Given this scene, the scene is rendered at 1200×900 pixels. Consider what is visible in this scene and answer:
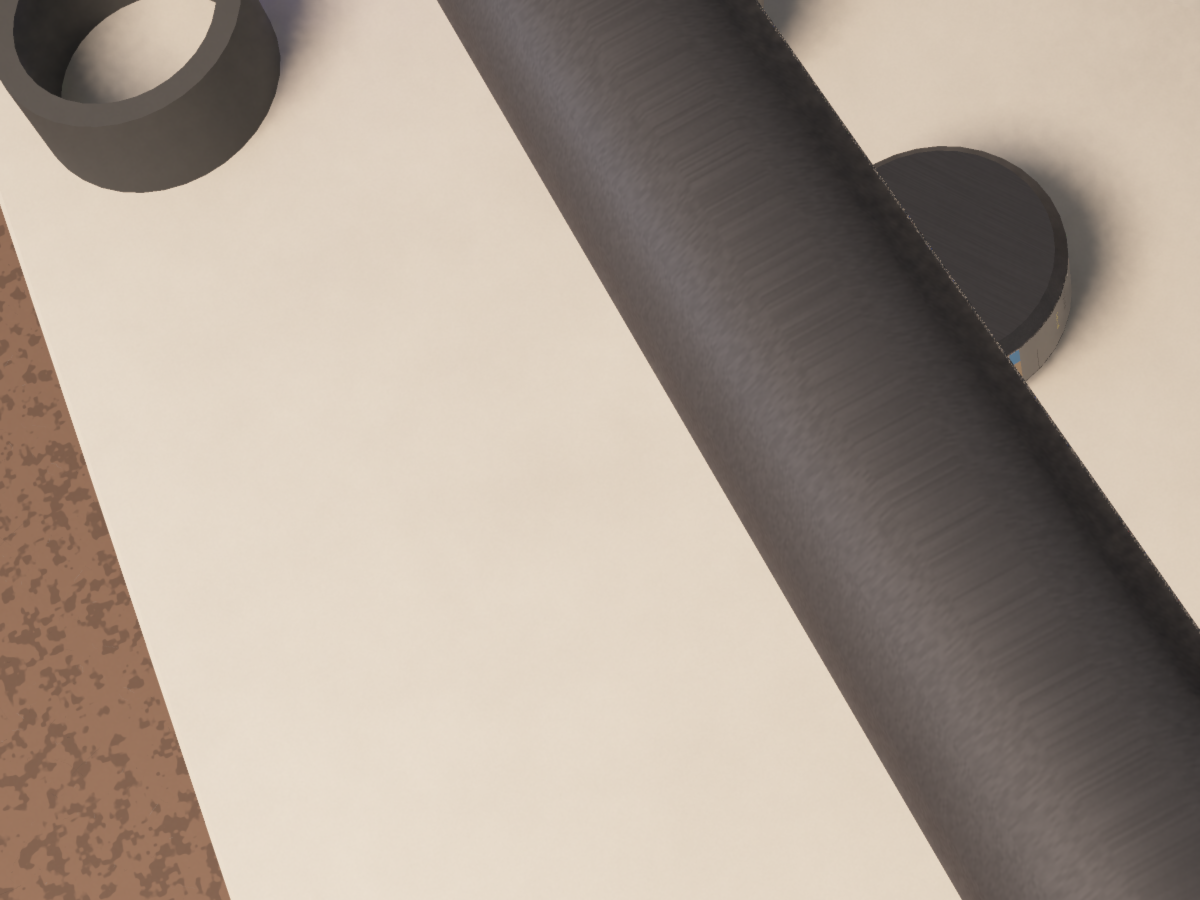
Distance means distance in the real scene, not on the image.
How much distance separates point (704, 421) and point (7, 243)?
62.32 inches

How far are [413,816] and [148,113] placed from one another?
0.266m

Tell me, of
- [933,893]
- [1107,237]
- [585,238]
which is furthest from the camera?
[1107,237]

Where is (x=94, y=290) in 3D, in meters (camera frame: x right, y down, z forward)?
(-0.183, -0.058, 1.027)

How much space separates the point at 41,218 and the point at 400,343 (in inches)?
5.99

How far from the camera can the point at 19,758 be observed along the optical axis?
1.760 meters

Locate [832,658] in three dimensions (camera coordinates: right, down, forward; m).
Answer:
(0.030, 0.027, 0.373)

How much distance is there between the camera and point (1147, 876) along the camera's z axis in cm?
32.4

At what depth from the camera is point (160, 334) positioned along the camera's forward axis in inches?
39.92

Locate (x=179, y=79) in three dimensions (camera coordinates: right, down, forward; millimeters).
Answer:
(-148, -130, 998)

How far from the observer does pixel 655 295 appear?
1.330 feet

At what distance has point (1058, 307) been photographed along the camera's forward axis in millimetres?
922

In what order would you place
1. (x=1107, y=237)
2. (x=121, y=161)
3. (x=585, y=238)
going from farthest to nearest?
(x=121, y=161) > (x=1107, y=237) > (x=585, y=238)

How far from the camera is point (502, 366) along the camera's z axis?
98.2 centimetres

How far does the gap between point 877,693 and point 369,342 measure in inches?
25.59

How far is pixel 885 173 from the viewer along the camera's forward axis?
0.944m

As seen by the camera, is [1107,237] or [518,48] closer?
[518,48]

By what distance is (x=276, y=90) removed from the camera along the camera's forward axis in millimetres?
1047

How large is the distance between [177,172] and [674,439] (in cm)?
21.5

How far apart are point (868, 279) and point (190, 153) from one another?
66.7cm

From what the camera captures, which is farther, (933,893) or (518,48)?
(933,893)

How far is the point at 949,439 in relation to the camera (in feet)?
1.203
